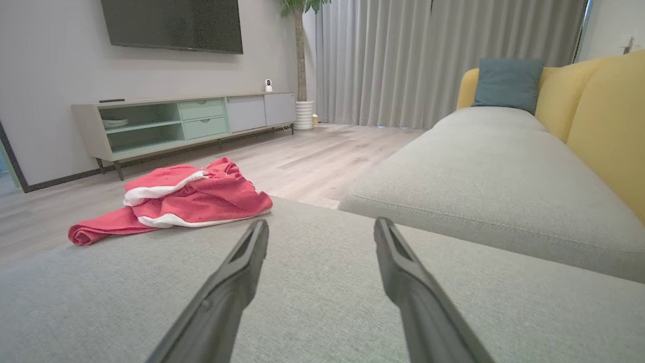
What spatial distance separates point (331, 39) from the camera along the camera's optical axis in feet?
12.679

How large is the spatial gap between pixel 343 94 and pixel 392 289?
13.539 feet

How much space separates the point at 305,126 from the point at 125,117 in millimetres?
2068

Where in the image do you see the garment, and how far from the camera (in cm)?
(179, 203), 37.8 cm

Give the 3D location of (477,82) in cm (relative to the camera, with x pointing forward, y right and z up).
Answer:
(237.1, 134.9, 85.9)

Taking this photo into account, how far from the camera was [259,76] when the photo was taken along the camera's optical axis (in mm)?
3159

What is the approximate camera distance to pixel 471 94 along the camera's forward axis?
2.406 meters

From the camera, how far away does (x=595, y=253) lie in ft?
1.251

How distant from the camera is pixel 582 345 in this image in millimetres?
171

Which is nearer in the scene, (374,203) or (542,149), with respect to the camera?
(374,203)

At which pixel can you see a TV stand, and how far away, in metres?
(189, 119), 2.147 metres

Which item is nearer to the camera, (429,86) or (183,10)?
(183,10)

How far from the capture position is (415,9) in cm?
325.4

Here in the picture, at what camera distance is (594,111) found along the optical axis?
0.910 metres

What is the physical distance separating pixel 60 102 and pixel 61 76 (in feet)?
0.545

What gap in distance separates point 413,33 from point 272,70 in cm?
176.2

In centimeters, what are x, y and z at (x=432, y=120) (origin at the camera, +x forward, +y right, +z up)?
(346.2, 140.6, 77.5)

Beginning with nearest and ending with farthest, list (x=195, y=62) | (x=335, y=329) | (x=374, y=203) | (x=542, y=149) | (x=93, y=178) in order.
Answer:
(x=335, y=329)
(x=374, y=203)
(x=542, y=149)
(x=93, y=178)
(x=195, y=62)

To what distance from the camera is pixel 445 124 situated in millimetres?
1406
